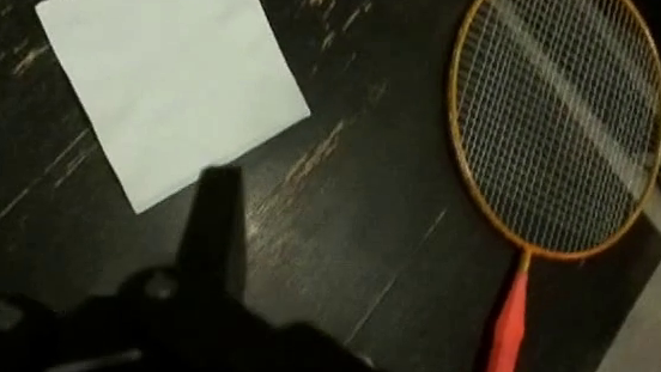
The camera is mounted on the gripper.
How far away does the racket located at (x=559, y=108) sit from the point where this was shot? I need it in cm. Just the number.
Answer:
84.8
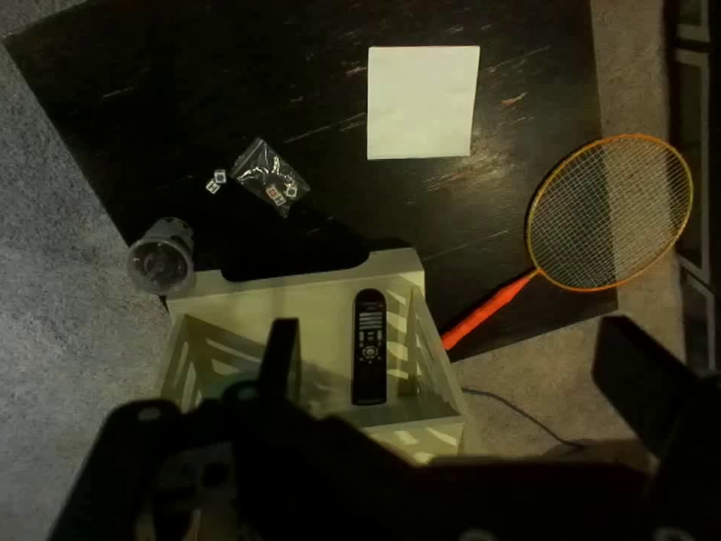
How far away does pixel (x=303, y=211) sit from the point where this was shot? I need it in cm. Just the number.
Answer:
90.7
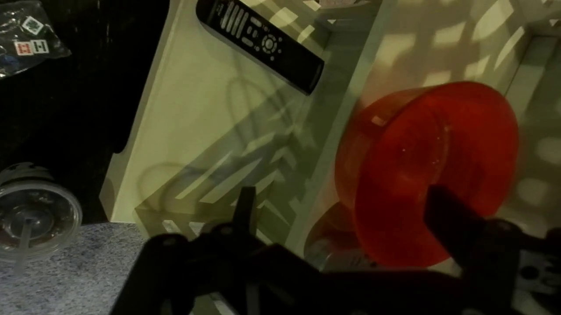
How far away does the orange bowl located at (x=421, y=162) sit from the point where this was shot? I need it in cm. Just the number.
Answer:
24.2
